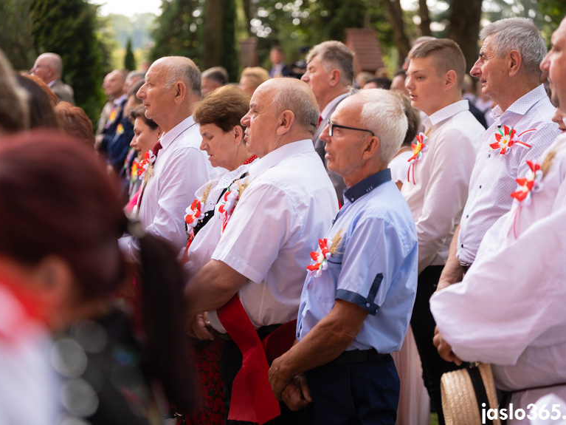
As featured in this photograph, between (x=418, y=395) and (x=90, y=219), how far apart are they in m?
3.64

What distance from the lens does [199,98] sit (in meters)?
4.87

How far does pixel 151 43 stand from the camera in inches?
1122

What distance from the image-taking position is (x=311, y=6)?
28832 mm

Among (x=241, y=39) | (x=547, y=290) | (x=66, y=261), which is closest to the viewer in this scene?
(x=66, y=261)

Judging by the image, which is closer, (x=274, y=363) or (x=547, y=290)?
(x=547, y=290)

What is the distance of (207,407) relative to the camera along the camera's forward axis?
155 inches

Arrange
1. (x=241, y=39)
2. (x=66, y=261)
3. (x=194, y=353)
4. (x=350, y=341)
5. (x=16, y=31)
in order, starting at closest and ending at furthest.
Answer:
(x=66, y=261) → (x=350, y=341) → (x=194, y=353) → (x=16, y=31) → (x=241, y=39)

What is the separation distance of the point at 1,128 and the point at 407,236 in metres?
1.87

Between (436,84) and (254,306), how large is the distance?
206 centimetres

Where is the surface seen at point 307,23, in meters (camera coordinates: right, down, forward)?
(1.14, -8.82, 30.32)

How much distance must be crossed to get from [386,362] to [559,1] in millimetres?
15340

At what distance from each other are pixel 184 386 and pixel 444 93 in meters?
3.28

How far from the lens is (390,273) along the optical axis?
2888 mm

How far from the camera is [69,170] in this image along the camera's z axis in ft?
4.01

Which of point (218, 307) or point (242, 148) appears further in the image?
point (242, 148)

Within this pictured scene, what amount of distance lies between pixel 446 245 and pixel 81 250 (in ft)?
10.8

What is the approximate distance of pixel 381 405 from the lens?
2.96 meters

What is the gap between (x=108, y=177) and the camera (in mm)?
1321

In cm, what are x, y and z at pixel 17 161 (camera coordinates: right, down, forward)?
(-49, -9, 119)

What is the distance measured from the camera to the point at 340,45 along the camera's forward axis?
567 centimetres

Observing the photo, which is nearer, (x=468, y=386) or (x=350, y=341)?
(x=468, y=386)

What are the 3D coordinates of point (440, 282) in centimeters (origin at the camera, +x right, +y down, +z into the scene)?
(81, 36, 334)
